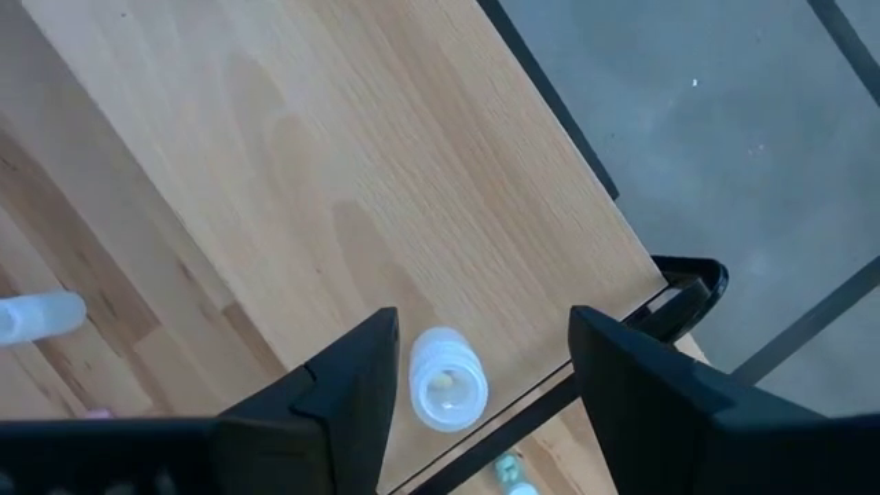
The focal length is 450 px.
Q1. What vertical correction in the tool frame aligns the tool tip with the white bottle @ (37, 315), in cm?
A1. 9.9 down

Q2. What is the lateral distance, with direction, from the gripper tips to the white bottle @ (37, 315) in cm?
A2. 30.4 to the left

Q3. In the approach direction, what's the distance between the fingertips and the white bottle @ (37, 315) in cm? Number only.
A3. 18.0

